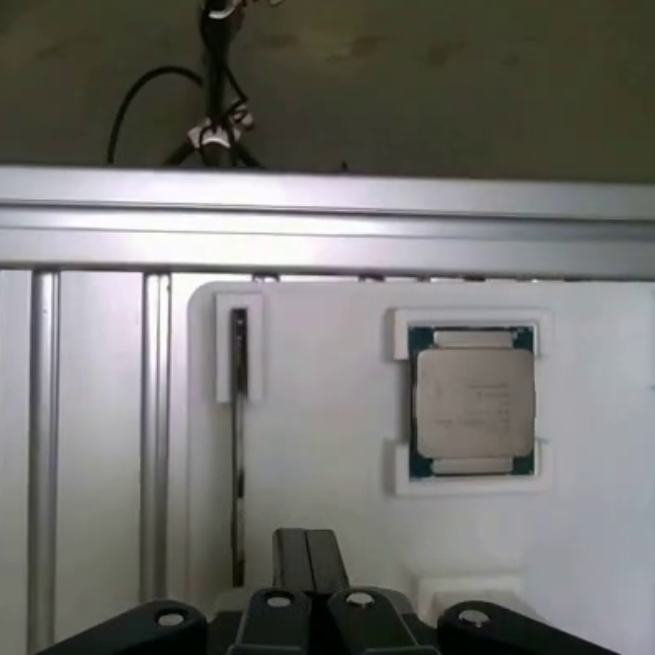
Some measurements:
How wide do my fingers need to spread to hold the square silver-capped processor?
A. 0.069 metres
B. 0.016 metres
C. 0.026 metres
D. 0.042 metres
D. 0.042 metres
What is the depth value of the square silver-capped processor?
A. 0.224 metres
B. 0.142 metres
A. 0.224 metres
